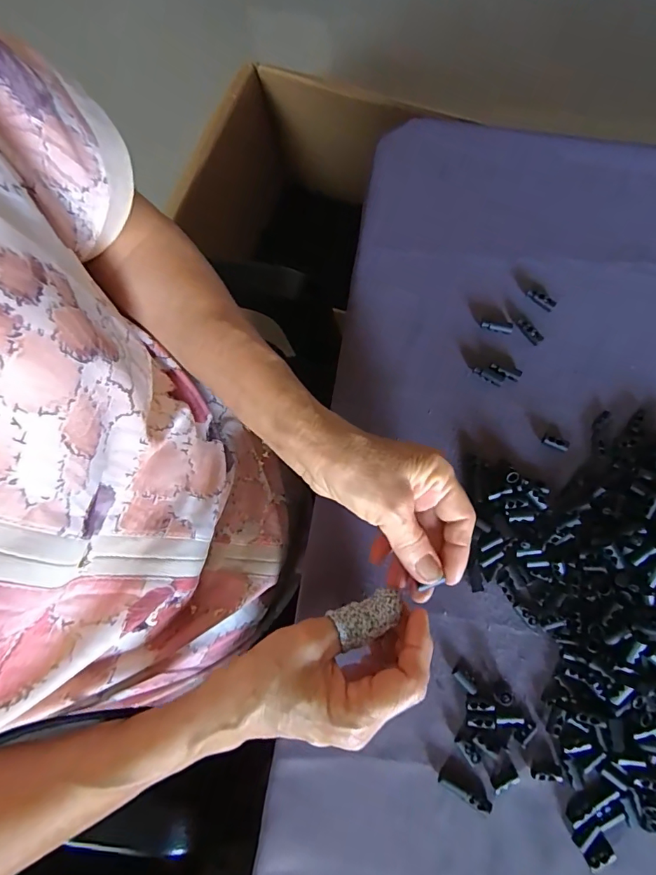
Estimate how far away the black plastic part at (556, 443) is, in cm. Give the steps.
Opposite edges: (541, 437), (568, 448)
Actual span ≈ 2.2 cm
Span in the image = √((568 - 541)² + (448 - 437)²) = 29 px
Focal length ≈ 460 px
Depth = focal length · actual span / span in the image = 460 · 2.2 / 29 = 34.9 cm
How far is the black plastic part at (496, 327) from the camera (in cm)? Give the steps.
Opposite edges: (480, 325), (513, 329)
Actual span ≈ 2.7 cm
Span in the image = √((513 - 480)² + (329 - 325)²) = 33 px
Depth = focal length · actual span / span in the image = 460 · 2.7 / 33 = 37.6 cm
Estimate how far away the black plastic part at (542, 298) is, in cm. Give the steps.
Opposite edges: (527, 289), (554, 308)
Actual span ≈ 2.5 cm
Span in the image = √((554 - 527)² + (308 - 289)²) = 33 px
Depth = focal length · actual span / span in the image = 460 · 2.5 / 33 = 34.8 cm
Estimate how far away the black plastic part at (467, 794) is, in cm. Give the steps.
Opposite edges: (439, 773), (492, 808)
Actual span ≈ 4.0 cm
Span in the image = √((492 - 439)² + (808 - 773)²) = 64 px
Depth = focal length · actual span / span in the image = 460 · 4.0 / 64 = 28.8 cm
